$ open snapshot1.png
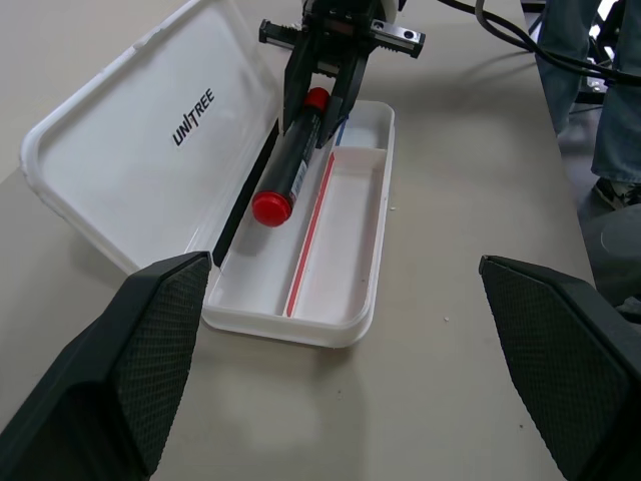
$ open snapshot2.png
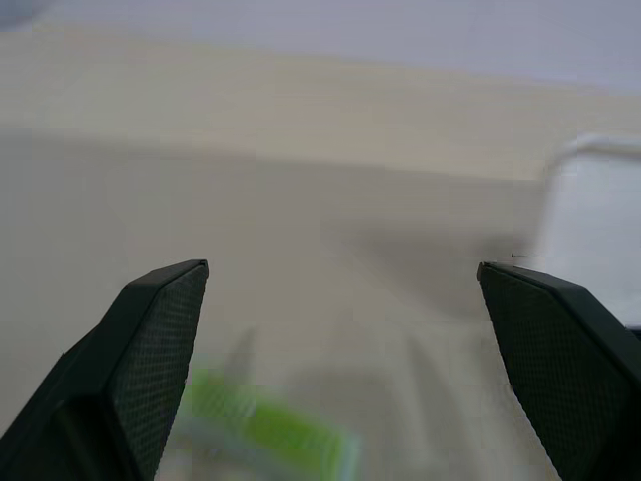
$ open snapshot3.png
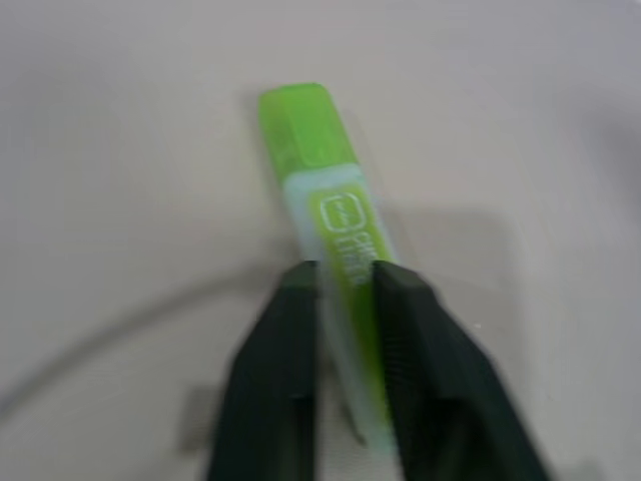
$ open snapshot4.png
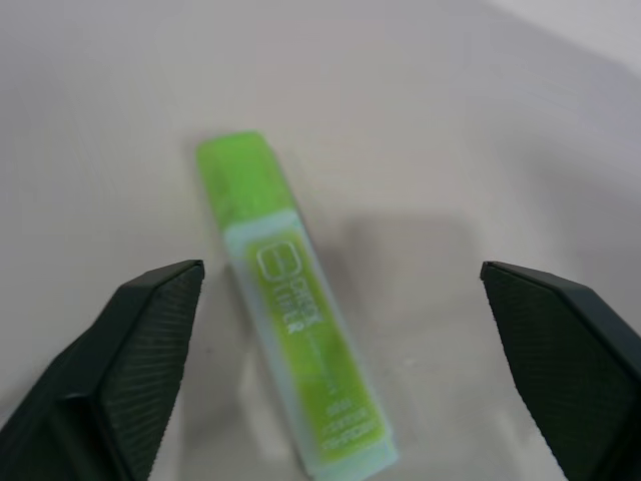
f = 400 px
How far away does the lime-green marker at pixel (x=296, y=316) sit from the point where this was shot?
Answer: 10.4 centimetres
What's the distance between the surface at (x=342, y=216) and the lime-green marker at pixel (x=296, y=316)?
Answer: 4.1 centimetres
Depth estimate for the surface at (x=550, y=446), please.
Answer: 7.3 centimetres
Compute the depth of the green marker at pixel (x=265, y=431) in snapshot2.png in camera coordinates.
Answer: 15.0 centimetres
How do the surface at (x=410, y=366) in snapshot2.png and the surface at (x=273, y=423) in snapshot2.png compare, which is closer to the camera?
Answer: the surface at (x=273, y=423) in snapshot2.png
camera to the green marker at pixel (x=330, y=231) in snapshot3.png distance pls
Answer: 10.6 centimetres
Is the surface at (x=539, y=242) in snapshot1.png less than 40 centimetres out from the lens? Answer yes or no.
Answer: yes
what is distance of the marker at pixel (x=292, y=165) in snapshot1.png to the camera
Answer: 21.4 centimetres
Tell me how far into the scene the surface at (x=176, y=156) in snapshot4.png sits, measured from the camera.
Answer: 12.9 centimetres
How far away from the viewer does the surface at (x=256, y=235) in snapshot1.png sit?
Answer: 25.8 centimetres
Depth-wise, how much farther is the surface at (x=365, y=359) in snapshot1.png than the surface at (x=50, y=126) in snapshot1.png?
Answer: 3.5 centimetres
